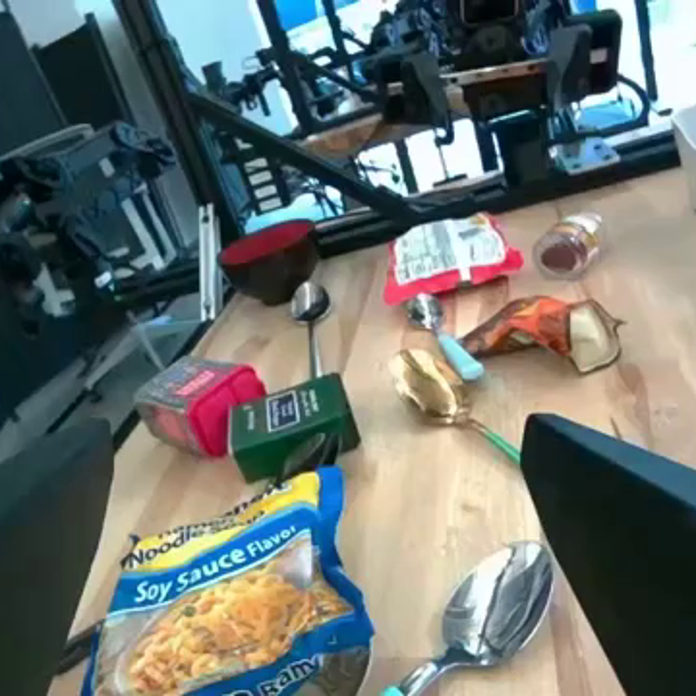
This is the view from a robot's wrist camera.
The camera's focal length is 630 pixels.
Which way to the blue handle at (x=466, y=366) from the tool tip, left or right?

Right for the blue handle at (x=466, y=366).

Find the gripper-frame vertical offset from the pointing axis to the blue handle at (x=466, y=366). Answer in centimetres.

It's 10.3 cm down.

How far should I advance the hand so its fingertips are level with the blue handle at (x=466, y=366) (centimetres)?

Still 28.6 cm.

